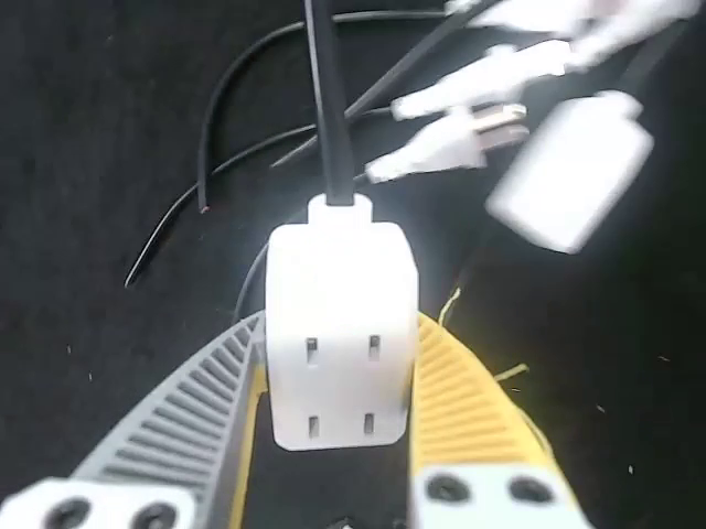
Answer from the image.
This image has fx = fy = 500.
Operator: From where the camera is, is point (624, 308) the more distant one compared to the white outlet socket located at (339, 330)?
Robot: Yes
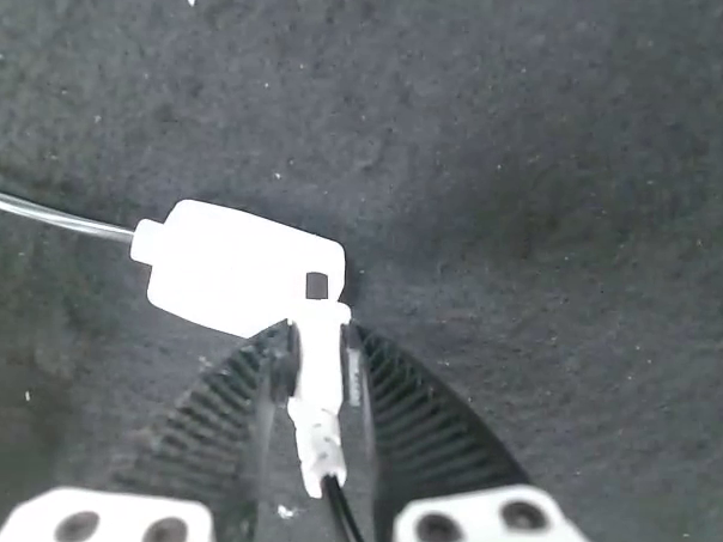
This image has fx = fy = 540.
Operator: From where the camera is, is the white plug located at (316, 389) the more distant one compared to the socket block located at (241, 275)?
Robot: No
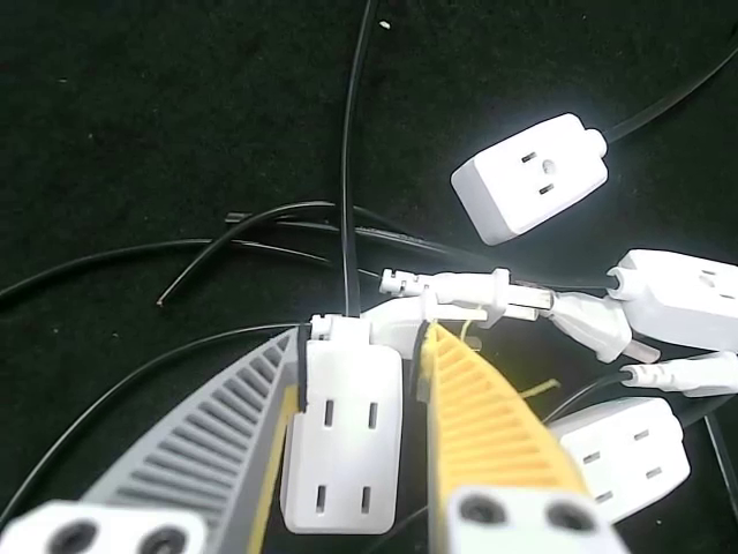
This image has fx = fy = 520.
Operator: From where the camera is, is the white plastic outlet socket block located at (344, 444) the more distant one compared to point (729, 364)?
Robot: No
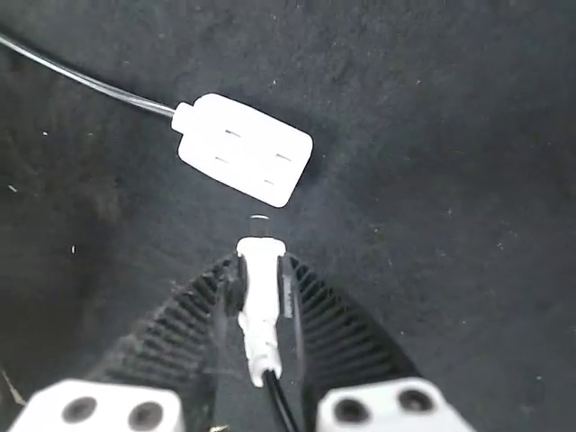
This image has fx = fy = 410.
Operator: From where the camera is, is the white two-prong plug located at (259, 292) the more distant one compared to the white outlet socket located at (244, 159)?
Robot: No
